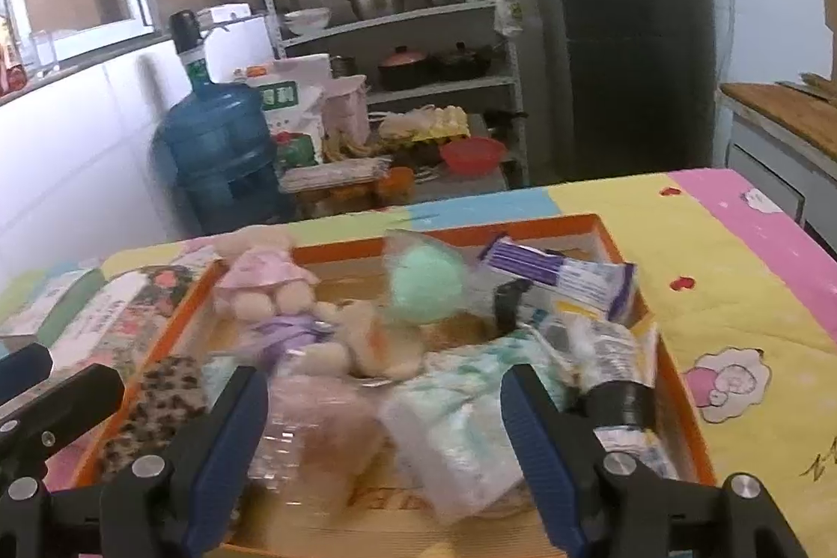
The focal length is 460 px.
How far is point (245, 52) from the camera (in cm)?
154.9
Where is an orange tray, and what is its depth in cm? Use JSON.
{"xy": [385, 539], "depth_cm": 17.0}
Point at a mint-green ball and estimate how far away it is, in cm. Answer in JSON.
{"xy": [427, 279], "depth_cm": 22.9}
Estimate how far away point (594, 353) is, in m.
0.176
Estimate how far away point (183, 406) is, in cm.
19.4
